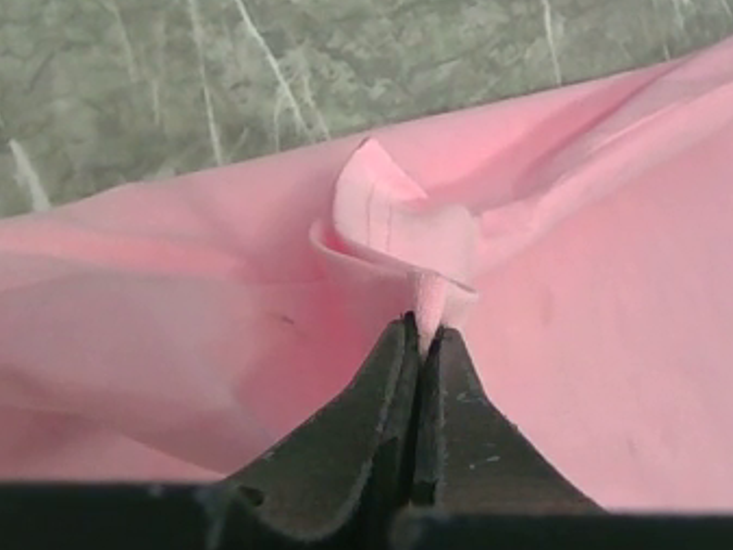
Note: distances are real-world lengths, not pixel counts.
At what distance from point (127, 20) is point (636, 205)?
0.894 ft

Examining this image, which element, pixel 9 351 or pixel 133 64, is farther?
pixel 133 64

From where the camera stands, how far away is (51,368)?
20.9cm

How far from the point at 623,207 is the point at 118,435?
0.29 meters

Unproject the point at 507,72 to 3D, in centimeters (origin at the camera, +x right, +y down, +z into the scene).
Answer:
(6.7, -9.6, 39.4)

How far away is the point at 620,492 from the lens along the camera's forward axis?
1.257 ft

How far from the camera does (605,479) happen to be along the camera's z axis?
1.241 ft

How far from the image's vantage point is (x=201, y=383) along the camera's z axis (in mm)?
212

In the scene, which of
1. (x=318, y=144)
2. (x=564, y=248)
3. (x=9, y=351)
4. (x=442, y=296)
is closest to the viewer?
(x=442, y=296)

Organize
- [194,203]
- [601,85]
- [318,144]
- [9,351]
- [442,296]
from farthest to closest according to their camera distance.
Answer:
[601,85] > [318,144] > [194,203] > [9,351] > [442,296]

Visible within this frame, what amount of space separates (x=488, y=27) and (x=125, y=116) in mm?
191

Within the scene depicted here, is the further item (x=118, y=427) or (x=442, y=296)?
(x=118, y=427)

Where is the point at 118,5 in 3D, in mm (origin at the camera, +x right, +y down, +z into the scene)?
(-78, -86, 276)

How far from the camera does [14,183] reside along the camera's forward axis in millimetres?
246

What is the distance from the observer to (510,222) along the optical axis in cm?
35.2

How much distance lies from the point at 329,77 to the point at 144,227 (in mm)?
103

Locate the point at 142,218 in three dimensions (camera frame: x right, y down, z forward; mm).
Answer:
(-66, -17, 261)

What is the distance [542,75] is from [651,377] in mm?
160

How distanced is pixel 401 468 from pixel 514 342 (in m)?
0.28

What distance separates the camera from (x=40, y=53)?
25.8 centimetres

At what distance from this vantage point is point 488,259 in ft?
1.14

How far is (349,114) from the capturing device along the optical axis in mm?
327

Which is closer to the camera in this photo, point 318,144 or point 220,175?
point 220,175
